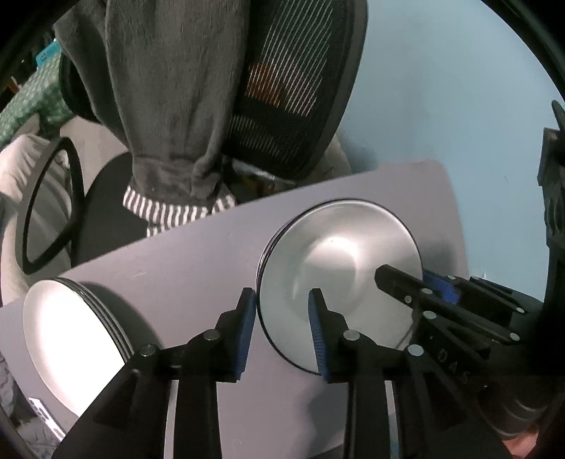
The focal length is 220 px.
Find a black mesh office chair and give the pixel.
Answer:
(300, 88)

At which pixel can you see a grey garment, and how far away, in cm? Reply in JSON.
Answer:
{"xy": [169, 88], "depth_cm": 19.0}

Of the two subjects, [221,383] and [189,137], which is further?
[189,137]

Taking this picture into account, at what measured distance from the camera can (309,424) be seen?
0.203 metres

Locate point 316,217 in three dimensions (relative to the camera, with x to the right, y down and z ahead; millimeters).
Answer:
(21, -14, 135)

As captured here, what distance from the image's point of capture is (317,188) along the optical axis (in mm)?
219

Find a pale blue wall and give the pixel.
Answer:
(459,88)

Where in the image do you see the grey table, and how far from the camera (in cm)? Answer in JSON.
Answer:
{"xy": [197, 268], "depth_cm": 18.9}

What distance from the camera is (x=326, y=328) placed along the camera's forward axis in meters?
0.084

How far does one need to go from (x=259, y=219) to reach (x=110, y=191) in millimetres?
371

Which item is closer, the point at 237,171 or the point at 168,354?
the point at 168,354

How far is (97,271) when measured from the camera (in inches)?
6.35

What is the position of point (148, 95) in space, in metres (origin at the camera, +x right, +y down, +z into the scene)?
(-0.177, -0.188, 0.196)

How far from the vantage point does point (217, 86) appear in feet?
0.630

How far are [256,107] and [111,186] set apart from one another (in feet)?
1.145

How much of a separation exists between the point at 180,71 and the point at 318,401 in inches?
16.41

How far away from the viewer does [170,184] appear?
0.358 m

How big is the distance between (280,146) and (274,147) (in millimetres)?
12

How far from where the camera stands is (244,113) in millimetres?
244

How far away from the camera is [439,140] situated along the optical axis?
0.260 meters

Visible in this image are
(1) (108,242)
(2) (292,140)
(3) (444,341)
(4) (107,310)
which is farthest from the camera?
(1) (108,242)
